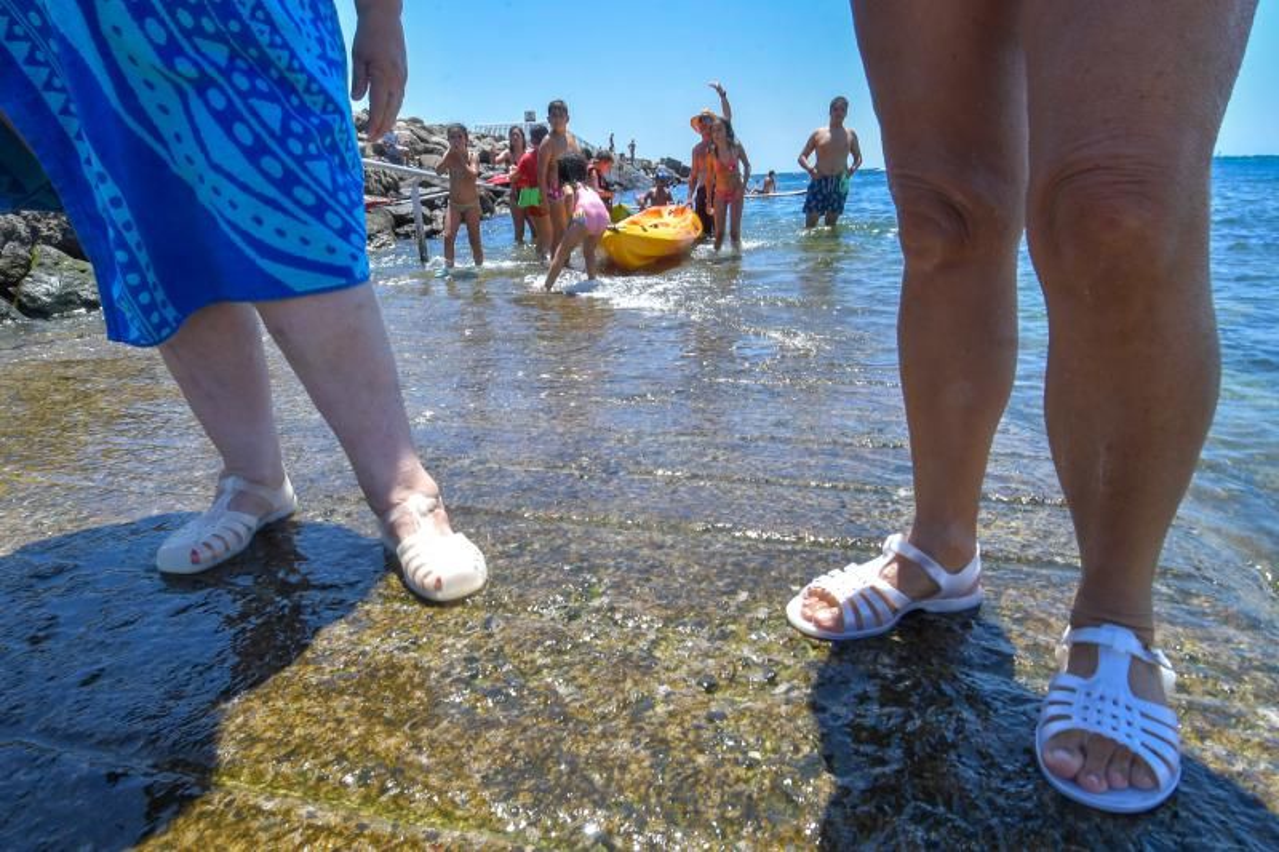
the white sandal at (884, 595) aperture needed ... 0.10m
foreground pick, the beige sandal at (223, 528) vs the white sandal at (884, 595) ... The white sandal
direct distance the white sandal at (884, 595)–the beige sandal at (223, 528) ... 0.91m
